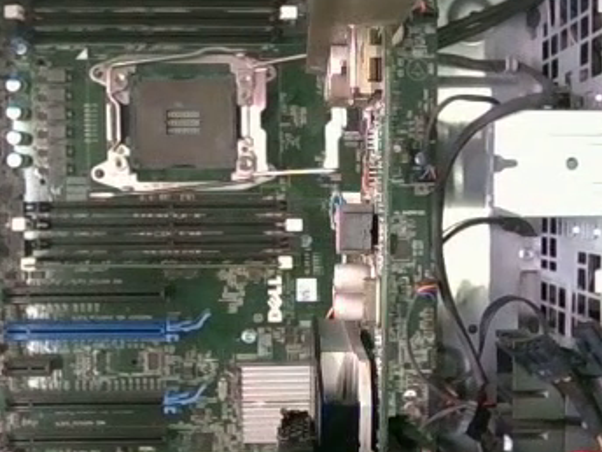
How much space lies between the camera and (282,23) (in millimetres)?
381

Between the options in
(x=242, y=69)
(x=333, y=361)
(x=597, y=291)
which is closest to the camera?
(x=333, y=361)

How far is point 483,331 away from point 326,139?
13.8 centimetres

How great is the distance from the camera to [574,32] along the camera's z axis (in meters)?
0.352

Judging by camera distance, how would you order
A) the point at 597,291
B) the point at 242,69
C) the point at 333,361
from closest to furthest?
the point at 333,361
the point at 597,291
the point at 242,69

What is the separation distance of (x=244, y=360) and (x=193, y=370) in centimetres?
2.9

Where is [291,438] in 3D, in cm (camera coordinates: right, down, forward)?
(-0.2, 4.3, 14.0)

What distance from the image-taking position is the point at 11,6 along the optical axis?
367 millimetres

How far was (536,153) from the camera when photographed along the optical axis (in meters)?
0.311

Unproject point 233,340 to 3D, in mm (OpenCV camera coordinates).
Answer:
(-38, 65, 393)

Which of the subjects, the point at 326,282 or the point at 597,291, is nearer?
the point at 597,291

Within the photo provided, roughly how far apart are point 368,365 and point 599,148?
22.0 centimetres

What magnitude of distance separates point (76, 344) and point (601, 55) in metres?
0.315

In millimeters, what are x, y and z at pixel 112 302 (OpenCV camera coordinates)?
(-106, 43, 390)

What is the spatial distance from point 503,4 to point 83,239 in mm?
277

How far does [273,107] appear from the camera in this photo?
0.388 meters

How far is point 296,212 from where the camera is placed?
0.389m

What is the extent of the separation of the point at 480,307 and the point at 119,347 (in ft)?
0.692

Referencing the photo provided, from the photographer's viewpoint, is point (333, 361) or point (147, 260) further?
point (147, 260)

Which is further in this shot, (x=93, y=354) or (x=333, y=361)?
(x=93, y=354)

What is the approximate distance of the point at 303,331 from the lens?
0.392m

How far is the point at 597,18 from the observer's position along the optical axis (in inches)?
12.73

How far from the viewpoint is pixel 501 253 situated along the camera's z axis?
408mm
